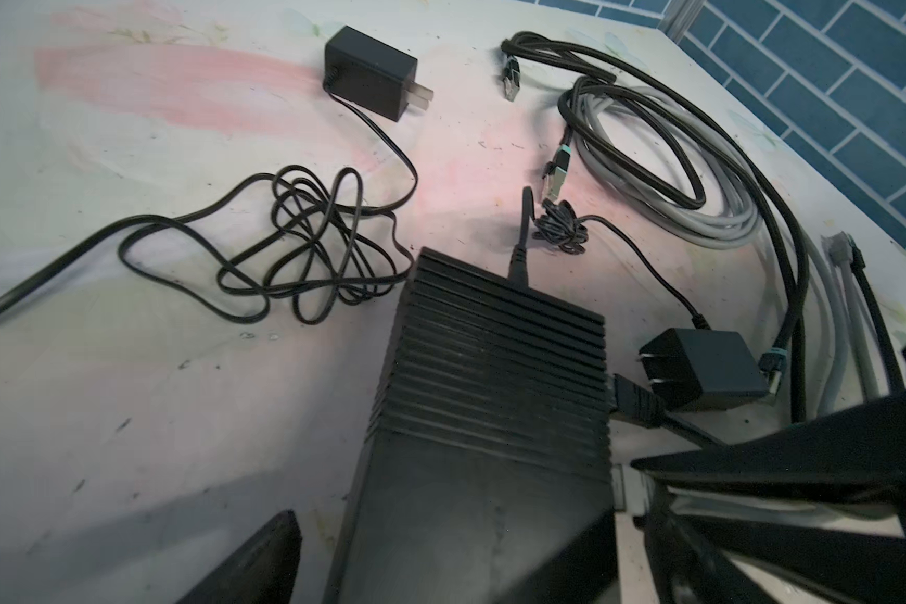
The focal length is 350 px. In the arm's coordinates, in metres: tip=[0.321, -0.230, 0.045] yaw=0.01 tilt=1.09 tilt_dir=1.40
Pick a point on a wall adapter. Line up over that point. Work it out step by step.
Wall adapter: at (370, 71)
Spot straight below the gripper: (466, 523)
Gap right in the picture ~ -0.057 m
Gap up in the picture ~ 0.227 m
Picture right, in the arm's axes = (cos(yaw), sin(yaw)) = (cos(0.01), sin(0.01)) = (1.000, 0.010)
Picture up, in the arm's axes = (-sin(yaw), cos(yaw)) = (-0.010, 1.000)
Move = gap right * picture right + gap up * picture up = -0.057 * (1.000, 0.010) + 0.227 * (-0.010, 1.000) = (-0.059, 0.226) m
Target = tip + move = (0.321, -0.230) + (-0.059, 0.226) = (0.262, -0.004) m
Length of the move = sqrt((-0.059)**2 + 0.226**2) = 0.234 m
Lined up before the move (within 0.02 m)? 0.234 >= 0.02, so no
